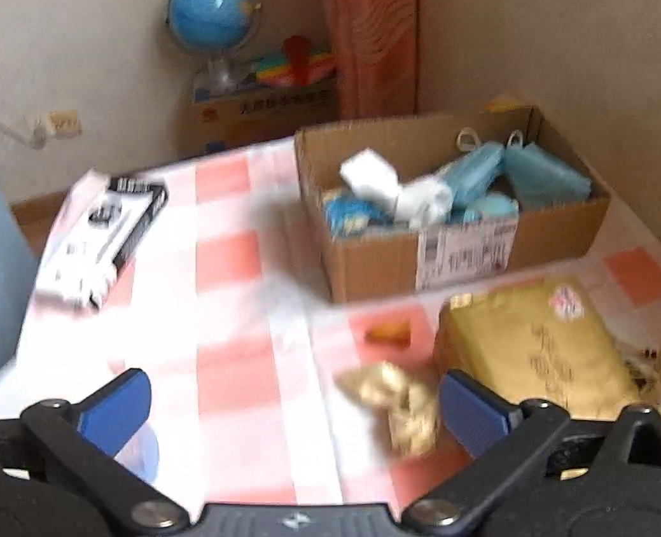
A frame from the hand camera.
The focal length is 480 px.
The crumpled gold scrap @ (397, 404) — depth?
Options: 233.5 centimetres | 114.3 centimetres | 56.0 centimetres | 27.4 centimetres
27.4 centimetres

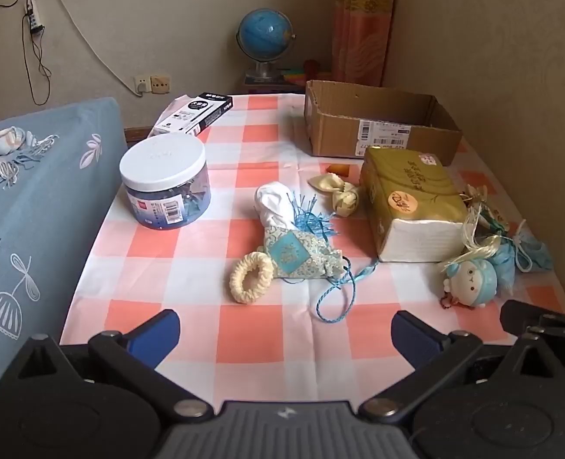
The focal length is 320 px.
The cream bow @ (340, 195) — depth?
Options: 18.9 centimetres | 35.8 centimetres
35.8 centimetres

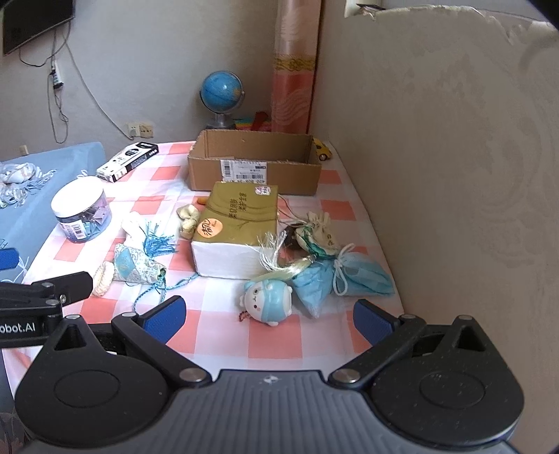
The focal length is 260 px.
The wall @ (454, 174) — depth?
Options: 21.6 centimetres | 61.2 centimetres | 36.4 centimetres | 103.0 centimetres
21.6 centimetres

